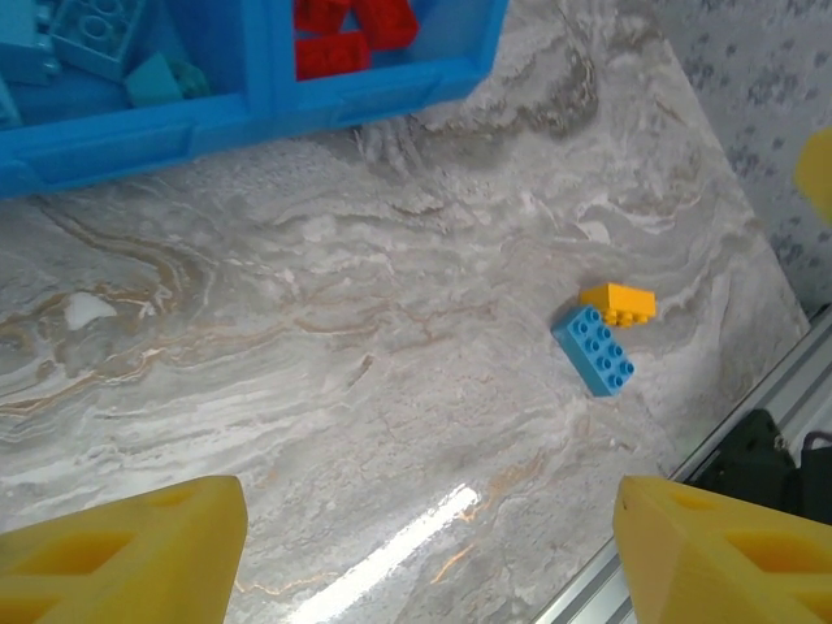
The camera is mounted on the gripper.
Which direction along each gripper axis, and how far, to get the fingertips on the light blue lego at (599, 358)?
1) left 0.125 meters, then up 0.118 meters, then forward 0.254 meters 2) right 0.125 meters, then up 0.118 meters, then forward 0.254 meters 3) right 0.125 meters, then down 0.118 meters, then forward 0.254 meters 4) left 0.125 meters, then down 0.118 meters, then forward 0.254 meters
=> 3)
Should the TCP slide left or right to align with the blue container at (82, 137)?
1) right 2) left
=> 2)
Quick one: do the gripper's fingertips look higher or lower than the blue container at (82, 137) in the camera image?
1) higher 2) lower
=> 2)
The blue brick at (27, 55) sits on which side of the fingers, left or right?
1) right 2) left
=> 2)
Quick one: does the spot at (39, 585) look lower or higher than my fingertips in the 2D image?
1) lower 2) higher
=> 1)
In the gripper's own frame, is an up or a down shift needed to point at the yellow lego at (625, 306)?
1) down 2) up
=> 1)
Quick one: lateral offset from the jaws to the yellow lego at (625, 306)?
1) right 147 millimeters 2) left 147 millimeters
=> 1)
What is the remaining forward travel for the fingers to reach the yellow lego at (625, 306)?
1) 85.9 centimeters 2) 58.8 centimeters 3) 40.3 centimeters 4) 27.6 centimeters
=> 4)
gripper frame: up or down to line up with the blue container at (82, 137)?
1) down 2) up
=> 2)
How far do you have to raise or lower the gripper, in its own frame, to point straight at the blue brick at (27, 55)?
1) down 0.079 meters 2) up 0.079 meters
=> 2)
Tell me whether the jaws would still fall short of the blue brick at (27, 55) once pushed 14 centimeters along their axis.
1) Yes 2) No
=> 1)
